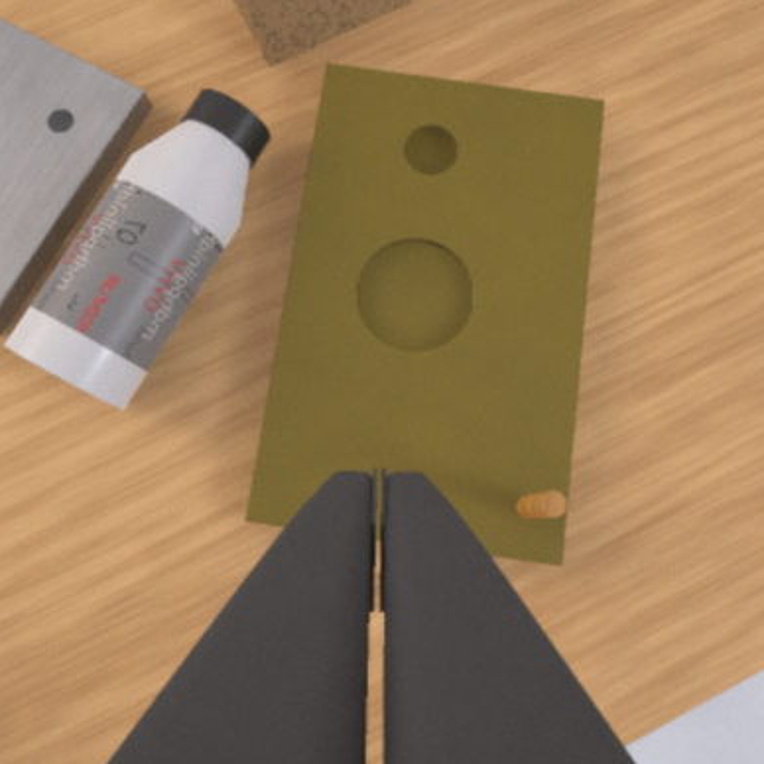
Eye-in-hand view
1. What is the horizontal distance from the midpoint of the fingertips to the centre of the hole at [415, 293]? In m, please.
0.080 m.
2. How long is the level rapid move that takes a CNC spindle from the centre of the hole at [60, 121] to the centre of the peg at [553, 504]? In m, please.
0.225 m.
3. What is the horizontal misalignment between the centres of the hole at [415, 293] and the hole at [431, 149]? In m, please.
0.057 m.
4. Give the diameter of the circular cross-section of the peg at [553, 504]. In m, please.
0.008 m.
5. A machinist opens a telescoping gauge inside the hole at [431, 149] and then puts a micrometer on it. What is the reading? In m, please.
0.021 m.
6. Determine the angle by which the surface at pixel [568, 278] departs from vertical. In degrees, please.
90 deg.
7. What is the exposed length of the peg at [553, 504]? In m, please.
0.045 m.
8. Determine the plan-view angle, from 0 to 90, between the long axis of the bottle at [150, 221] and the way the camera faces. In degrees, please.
33 deg.
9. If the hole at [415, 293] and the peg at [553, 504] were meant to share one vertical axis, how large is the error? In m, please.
0.085 m.
